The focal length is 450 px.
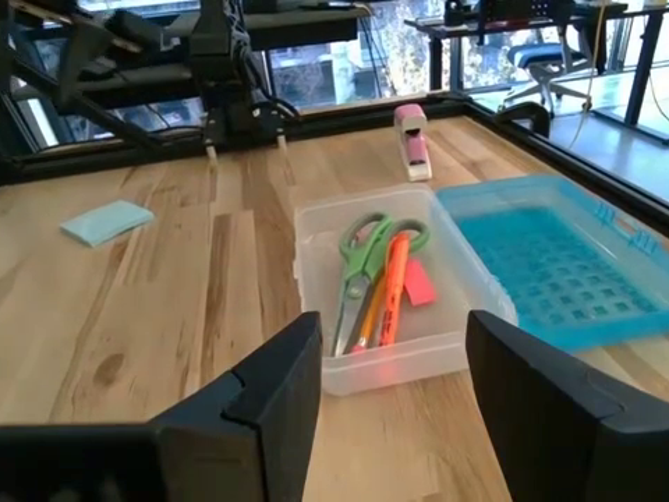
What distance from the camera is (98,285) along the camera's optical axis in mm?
423

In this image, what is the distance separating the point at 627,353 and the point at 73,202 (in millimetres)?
622

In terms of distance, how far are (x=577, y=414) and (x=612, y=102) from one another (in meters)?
4.032

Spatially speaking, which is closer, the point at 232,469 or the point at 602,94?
the point at 232,469

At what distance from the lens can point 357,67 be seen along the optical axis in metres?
3.359

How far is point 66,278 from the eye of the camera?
1.441 ft

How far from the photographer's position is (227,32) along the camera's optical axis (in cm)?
61.7

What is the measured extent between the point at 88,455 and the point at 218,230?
1.525ft

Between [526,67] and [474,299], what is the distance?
3.486m

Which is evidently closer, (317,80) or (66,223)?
(66,223)

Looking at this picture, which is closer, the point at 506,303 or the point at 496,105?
the point at 506,303

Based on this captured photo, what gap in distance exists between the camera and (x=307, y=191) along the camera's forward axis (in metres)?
0.549

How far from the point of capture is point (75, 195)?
617mm

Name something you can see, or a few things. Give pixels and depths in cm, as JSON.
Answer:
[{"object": "orange marker", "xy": [392, 303], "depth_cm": 33.0}]

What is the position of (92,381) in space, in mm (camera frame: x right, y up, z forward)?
(-166, -90, 320)

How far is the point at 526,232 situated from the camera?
41.6 centimetres

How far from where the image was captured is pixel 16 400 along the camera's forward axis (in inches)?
12.32

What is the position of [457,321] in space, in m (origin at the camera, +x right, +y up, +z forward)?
(0.090, -0.051, 0.327)
